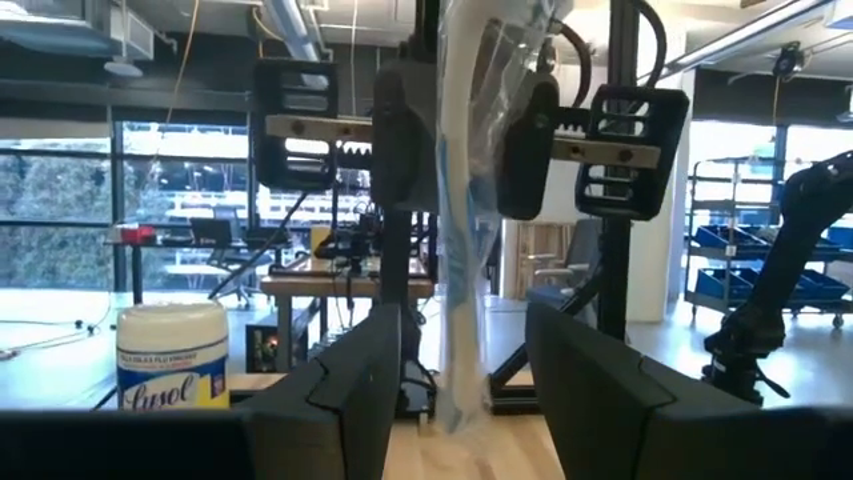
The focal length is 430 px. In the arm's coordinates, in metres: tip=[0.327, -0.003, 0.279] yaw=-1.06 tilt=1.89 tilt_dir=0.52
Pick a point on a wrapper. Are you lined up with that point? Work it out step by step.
Wrapper: pixel (459, 267)
Going straight down, the gripper lands at: (469, 319)
Offset right in the image ≈ -0.003 m
Offset up in the image ≈ 0.007 m
Image right, in the arm's axes = (cos(yaw), sin(yaw)) = (cos(-1.06), sin(-1.06)) = (0.489, -0.872)
Image up, in the arm's axes = (-sin(yaw), cos(yaw)) = (0.872, 0.489)
Move = offset right × image right + offset up × image up = -0.003 × (0.489, -0.872) + 0.007 × (0.872, 0.489) = (0.005, 0.006) m
Target = tip + move = (0.327, -0.003) + (0.005, 0.006) = (0.332, 0.003) m
Length of the move = √(0.005² + 0.006²) = 0.008 m
Lined up (within 0.02 m)? 0.008 < 0.02, so yes
